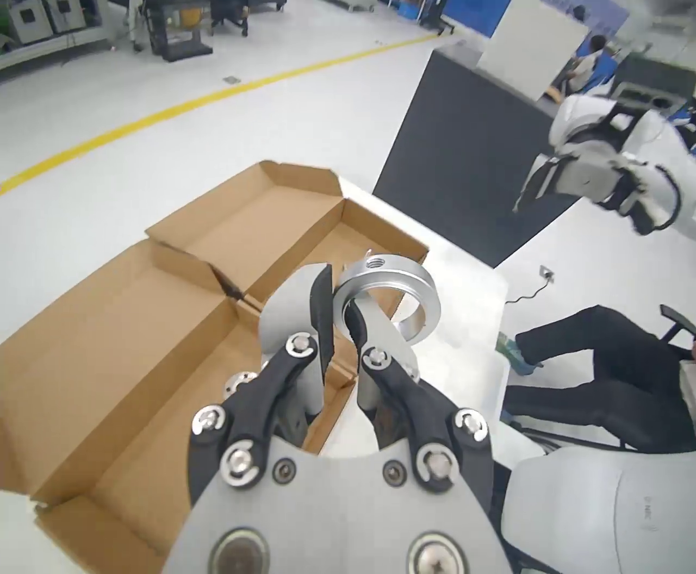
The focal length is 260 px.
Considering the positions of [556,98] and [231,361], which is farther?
[556,98]

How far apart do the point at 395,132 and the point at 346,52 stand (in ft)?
5.970

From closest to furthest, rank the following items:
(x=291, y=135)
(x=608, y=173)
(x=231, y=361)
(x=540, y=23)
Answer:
(x=608, y=173) → (x=231, y=361) → (x=540, y=23) → (x=291, y=135)

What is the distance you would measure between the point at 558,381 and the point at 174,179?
2.495 meters

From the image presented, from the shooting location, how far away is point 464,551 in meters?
0.047

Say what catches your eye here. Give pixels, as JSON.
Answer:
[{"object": "silver metal ring", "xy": [388, 289]}]

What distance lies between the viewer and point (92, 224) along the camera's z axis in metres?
1.240

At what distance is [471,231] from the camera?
1.235m

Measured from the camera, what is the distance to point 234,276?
0.421m

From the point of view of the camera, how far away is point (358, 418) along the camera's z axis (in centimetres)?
40.3

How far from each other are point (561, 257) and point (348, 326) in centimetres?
265.8

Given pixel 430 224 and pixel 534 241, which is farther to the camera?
pixel 534 241

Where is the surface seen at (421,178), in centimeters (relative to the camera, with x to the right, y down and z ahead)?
(38.1, -52.1, 119.7)

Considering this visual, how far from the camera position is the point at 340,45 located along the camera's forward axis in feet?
11.057

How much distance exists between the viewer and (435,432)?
6.8 centimetres

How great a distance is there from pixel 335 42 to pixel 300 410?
15.719 feet

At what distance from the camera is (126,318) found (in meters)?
0.371

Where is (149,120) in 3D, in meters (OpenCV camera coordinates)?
(-1.316, -1.176, 1.704)
